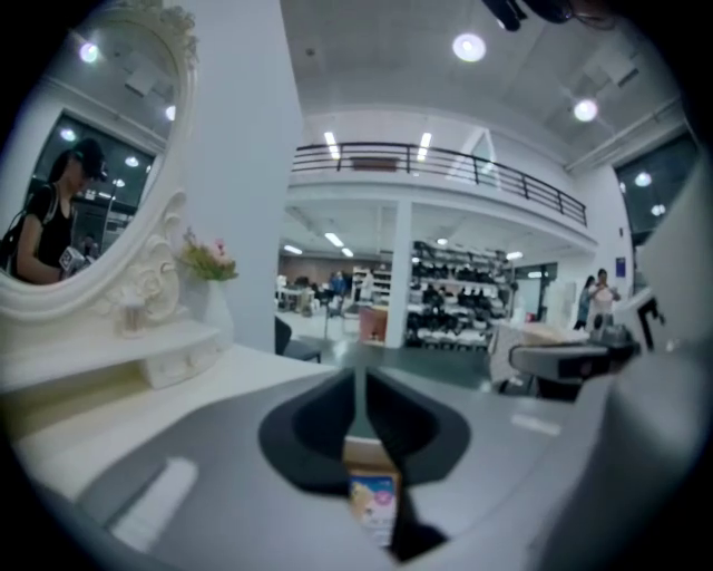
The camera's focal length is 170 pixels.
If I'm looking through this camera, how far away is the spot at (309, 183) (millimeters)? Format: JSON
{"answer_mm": 2471}

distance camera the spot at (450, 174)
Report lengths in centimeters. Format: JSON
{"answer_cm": 238}

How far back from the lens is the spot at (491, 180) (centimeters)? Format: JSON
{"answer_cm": 233}

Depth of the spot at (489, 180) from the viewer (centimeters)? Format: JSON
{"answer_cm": 234}

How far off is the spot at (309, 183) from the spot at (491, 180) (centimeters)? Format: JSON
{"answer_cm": 333}

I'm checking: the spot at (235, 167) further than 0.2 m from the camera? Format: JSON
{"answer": true}

